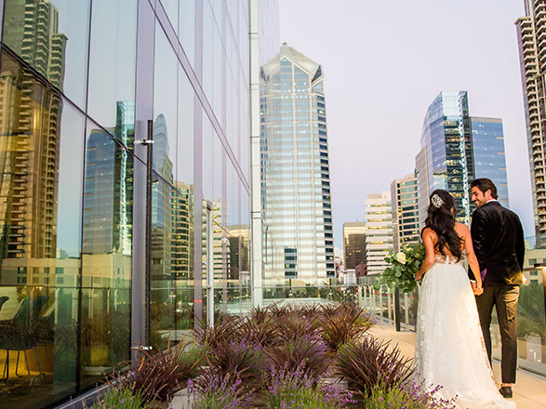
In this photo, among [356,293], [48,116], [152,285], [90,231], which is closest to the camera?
[48,116]

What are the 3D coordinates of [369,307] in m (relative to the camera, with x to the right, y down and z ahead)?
(3.03, 3.21, 18.16)

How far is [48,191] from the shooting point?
4.77 meters

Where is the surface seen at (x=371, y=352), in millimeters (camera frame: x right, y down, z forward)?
(876, 1319, 5172)

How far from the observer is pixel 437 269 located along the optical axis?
543 cm

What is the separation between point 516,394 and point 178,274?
5.55 metres

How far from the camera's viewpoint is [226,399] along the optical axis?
399 centimetres

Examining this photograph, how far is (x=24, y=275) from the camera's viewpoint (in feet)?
14.1

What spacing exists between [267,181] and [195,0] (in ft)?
161

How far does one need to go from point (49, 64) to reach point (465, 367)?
14.4 feet

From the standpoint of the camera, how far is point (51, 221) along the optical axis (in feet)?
15.8

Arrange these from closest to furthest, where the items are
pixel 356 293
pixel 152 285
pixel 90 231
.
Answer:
1. pixel 90 231
2. pixel 152 285
3. pixel 356 293

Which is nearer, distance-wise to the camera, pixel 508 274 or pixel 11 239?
pixel 11 239

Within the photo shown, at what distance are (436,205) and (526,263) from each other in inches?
108

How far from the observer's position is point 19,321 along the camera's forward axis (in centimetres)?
415

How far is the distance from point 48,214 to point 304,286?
55.3ft

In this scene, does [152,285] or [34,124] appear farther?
[152,285]

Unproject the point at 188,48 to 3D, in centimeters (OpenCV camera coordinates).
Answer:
(-169, -311, 1124)

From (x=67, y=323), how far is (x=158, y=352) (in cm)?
175

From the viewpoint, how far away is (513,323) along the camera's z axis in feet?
19.2

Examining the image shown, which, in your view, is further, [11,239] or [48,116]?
[48,116]

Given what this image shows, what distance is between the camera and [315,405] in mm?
3714

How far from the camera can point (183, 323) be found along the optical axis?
10.0m
